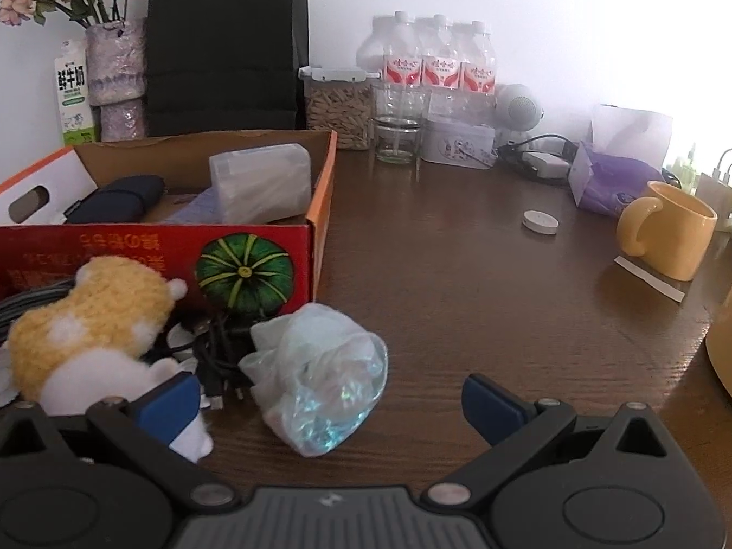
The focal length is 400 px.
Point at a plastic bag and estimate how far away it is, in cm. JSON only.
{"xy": [318, 369], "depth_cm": 16.0}
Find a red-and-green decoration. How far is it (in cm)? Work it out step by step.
Location: (245, 274)
Opposite edges: (201, 255), (293, 293)
Size in the image = √((293 − 201)² + (293 − 255)²) = 100 px
Physical size ≈ 5.8 cm
Distance = focal length × physical size ÷ size in the image = 400 × 5.8 ÷ 100 = 23.2 cm
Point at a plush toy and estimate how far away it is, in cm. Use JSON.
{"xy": [76, 350], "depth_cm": 15.3}
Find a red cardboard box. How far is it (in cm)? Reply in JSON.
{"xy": [31, 252], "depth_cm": 22.5}
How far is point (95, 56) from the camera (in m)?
0.52
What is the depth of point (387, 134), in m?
0.55
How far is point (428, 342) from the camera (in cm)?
24.5
